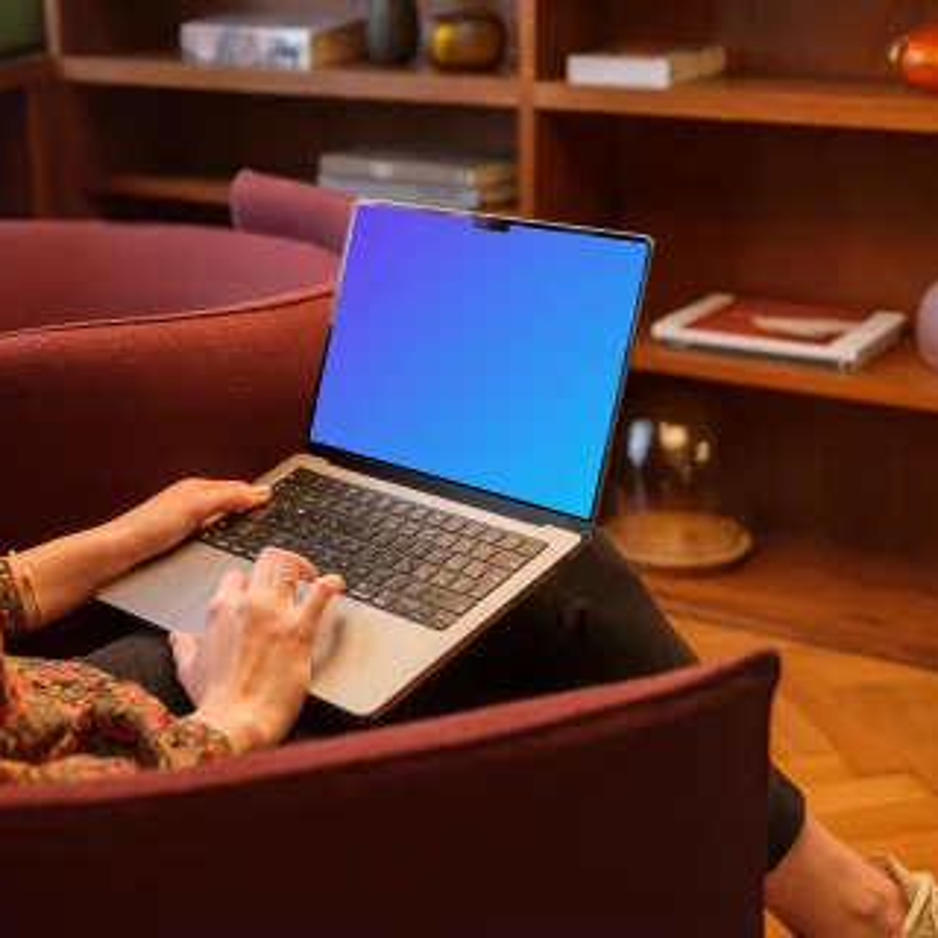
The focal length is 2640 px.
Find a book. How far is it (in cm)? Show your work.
Position in the image: (781, 329)
Edge pixels: (655, 323), (898, 335)
Size in pixels = sqrt((898 - 655)^2 + (335 - 323)^2) = 243 px
True size: about 27.2 cm
Distance from the camera = focal length * true size / size in pixels = 2640 * 27.2 / 243 = 295.5 cm
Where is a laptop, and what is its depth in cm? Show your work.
Position in the image: (435, 441)
Edge pixels: (312, 693), (581, 230)
Size in pixels = sqrt((581 - 312)^2 + (693 - 230)^2) = 535 px
True size: about 41.9 cm
Distance from the camera = focal length * true size / size in pixels = 2640 * 41.9 / 535 = 206.8 cm
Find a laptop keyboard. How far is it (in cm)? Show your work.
Position in the image: (382, 546)
Edge pixels: (206, 529), (514, 573)
Size in pixels = sqrt((514 - 206)^2 + (573 - 529)^2) = 311 px
True size: about 23.9 cm
Distance from the camera = focal length * true size / size in pixels = 2640 * 23.9 / 311 = 202.9 cm
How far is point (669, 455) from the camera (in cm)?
311.2
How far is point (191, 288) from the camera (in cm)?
261.3
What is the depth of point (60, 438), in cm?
217.0
